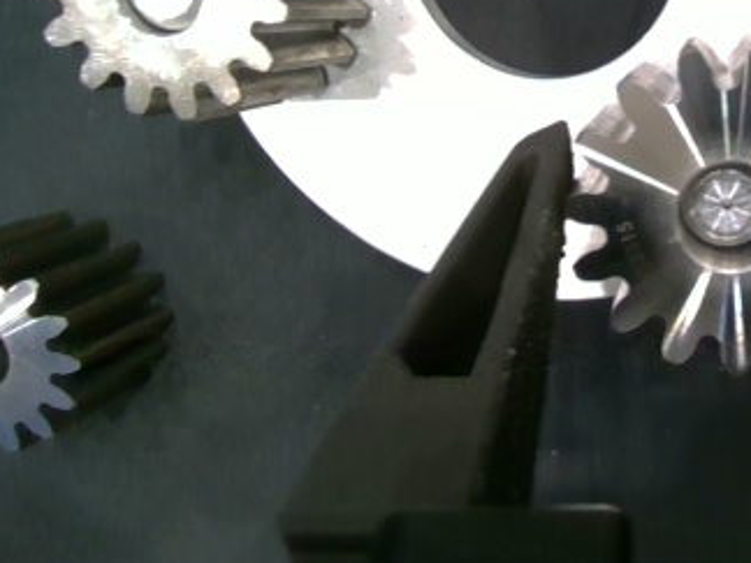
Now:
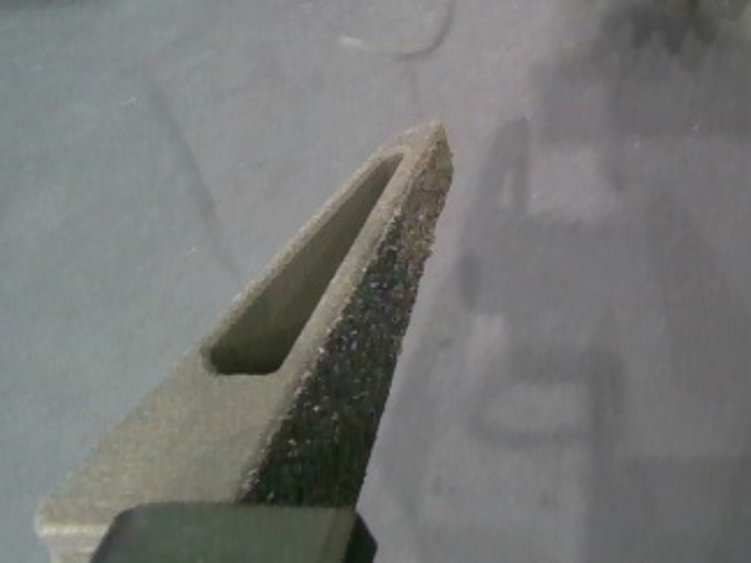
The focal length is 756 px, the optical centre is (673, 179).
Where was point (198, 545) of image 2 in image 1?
on the gripper
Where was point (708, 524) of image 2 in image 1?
out of view
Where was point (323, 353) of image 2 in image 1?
on the gripper
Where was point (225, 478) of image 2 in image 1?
on the gripper
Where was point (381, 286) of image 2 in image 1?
on the gripper
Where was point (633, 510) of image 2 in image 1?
out of view
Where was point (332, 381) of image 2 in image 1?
on the gripper
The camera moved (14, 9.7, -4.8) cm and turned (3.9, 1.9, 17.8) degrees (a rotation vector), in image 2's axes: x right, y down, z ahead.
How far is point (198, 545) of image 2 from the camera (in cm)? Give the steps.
Match in image 1: it moves with the camera, so can't triangulate
Depth by eye ≈ 6.1 cm
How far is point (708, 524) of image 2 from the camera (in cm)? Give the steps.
Match in image 1: out of view, so can't triangulate
Depth by eye ≈ 22.8 cm
